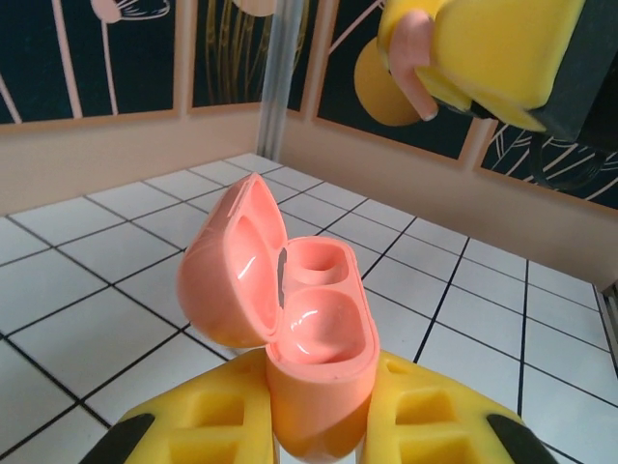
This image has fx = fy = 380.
From where this photo was taken, how far away is the charging case? (Unit: m)
0.08 meters
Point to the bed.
not visible
For this image, determine the depth of the surface at [295, 45]. (Unit: m)
0.79 meters
In this picture, how far from the camera is the surface at [103, 374]? (Unit: m)
0.30 meters
